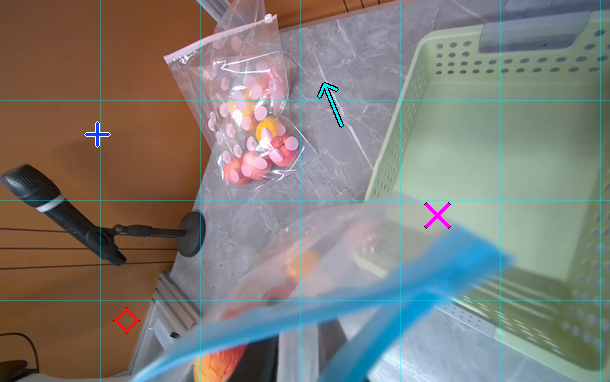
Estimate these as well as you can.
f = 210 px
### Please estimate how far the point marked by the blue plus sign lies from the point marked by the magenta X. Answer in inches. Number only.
26.2

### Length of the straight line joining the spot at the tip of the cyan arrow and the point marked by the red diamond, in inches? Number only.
30.5

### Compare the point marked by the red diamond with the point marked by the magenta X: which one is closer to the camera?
point marked by the magenta X

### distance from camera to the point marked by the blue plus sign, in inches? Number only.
18.3

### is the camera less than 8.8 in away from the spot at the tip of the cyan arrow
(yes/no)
no

